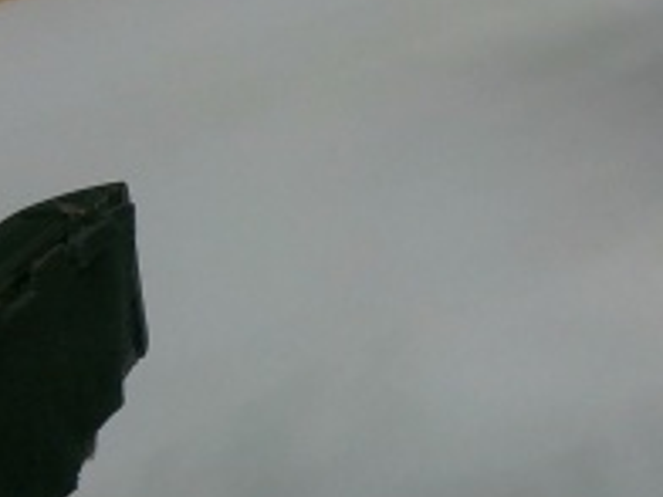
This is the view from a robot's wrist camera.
How far off is the spot at pixel (600, 55) from whoever took this picture? Report lengths in cm. 30.0 cm
Could you estimate how far the spot at pixel (360, 370) is from the camera? Report lengths in cm. 20.2 cm
For the spot at pixel (350, 404) and the spot at pixel (62, 245), which is farther from the camera? the spot at pixel (350, 404)
At what distance from the camera does the spot at pixel (573, 373) appear? Report lengths in cm. 19.3 cm
Please verify whether the lens is less than 30 cm from the spot at pixel (471, 356). yep
How far does the spot at pixel (553, 461) lie from the point of view of this shot? Report lengths in cm. 17.7 cm
